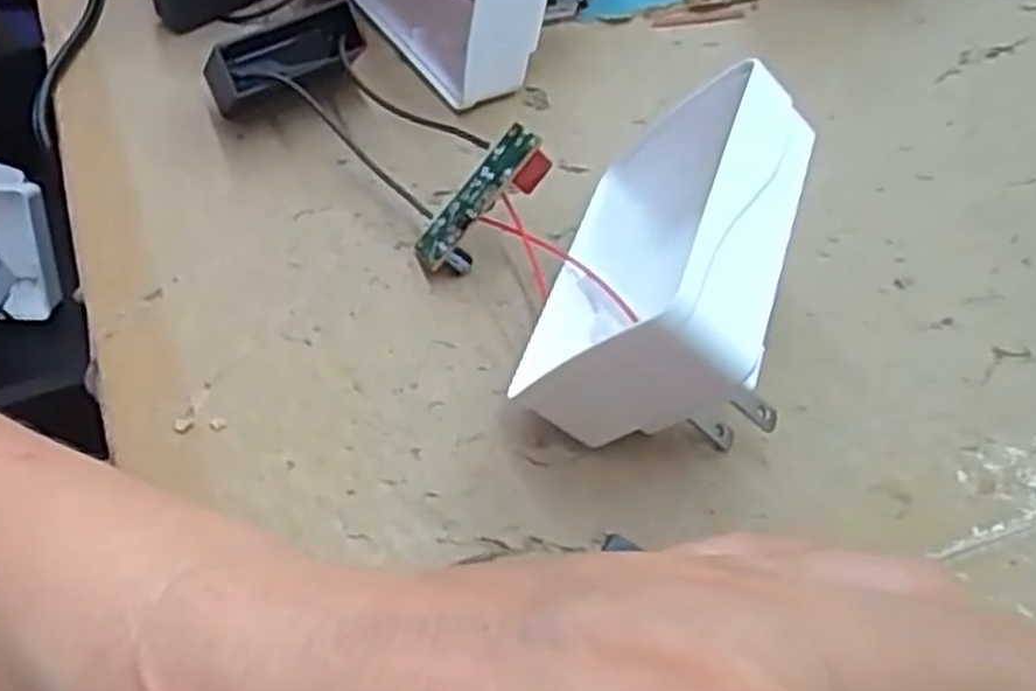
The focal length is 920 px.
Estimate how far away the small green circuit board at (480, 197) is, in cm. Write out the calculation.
Edges: (537, 136), (425, 272)
Actual size: about 4.9 cm
Size in the image = sqrt((537 - 425)^2 + (272 - 136)^2) = 176 px
Depth = focal length * actual size / size in the image = 920 * 4.9 / 176 = 25.6 cm
